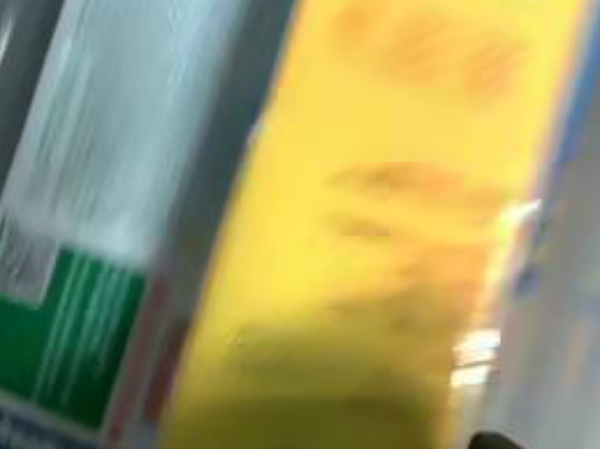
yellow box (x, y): column 353, row 255
